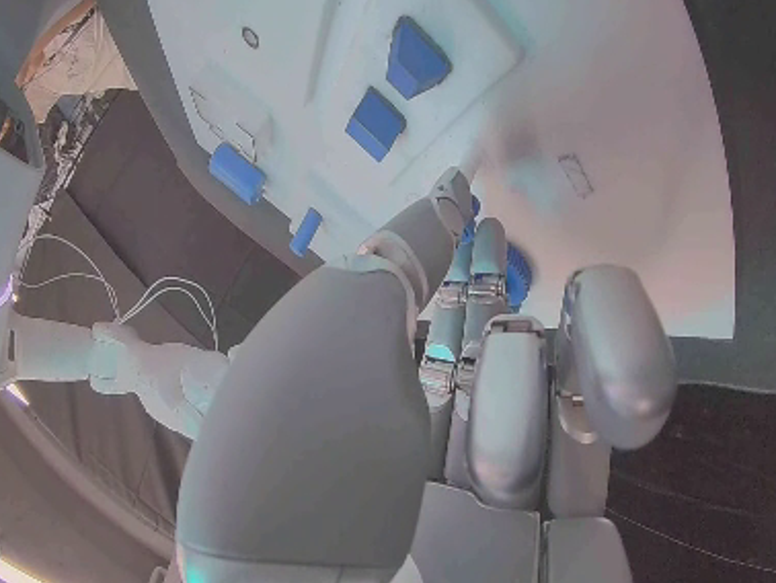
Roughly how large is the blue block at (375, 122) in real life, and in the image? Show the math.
Physical size ~ 2.2 cm
Opposite edges: (361, 144), (390, 102)
Size in the image = sqrt((390 - 361)**2 + (144 - 102)**2) = 51 px
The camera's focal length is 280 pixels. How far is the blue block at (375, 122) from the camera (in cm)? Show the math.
Depth = focal length * physical size / size in the image = 280 * 2.2 / 51 = 12.1 cm
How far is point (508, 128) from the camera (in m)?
0.11
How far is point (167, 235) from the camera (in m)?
1.06
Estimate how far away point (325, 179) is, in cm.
22.2
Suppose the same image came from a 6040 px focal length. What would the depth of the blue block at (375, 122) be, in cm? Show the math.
Depth = focal length * physical size / size in the image = 6040 * 2.2 / 51 = 260.5 cm
